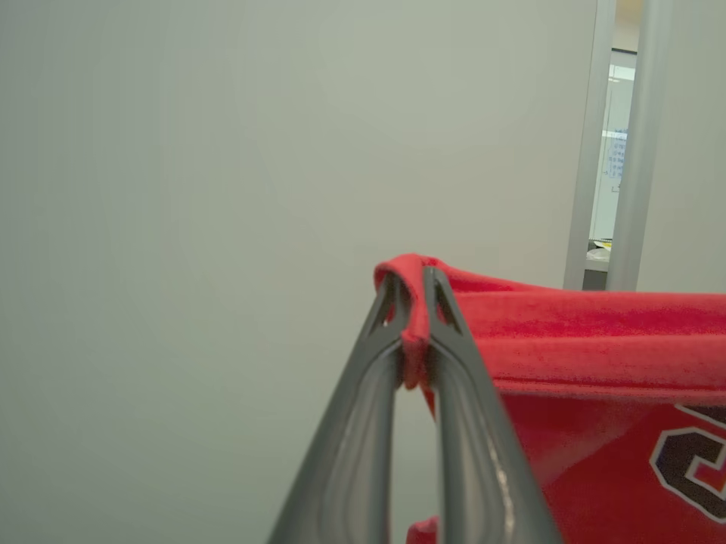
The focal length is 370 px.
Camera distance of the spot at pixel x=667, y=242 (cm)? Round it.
47 cm.

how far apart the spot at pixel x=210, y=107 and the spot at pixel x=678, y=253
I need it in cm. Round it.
Roughly 67 cm.

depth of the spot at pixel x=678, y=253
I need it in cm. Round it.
About 47 cm.

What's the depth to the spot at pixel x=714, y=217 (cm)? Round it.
46 cm, roughly.

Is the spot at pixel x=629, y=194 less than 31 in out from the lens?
Yes

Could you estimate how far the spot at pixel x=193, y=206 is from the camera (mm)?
507 mm, roughly.

